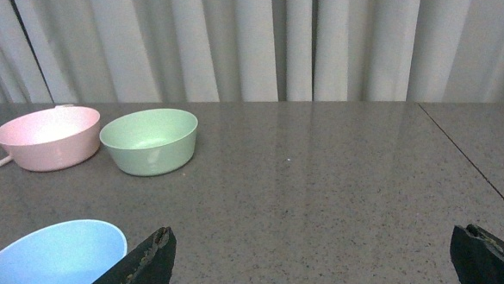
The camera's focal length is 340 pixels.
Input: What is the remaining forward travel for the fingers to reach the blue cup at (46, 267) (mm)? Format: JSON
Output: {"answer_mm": 80}
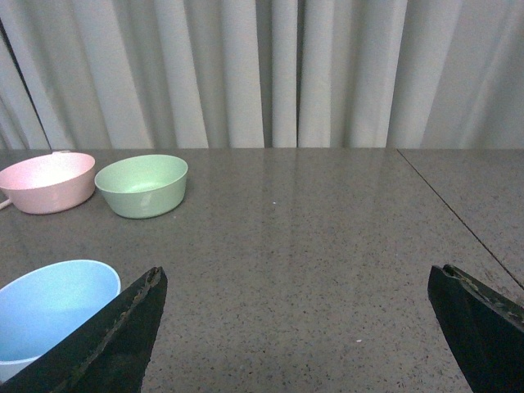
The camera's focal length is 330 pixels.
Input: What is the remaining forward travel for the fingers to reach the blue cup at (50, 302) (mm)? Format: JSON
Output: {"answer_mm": 83}
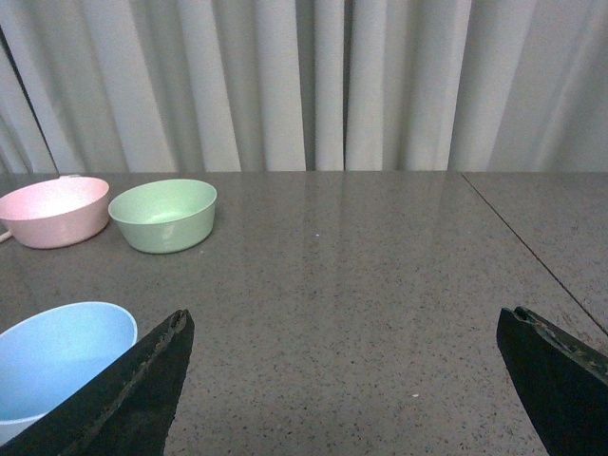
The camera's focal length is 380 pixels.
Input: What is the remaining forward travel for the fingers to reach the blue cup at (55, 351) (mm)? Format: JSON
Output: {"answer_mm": 82}
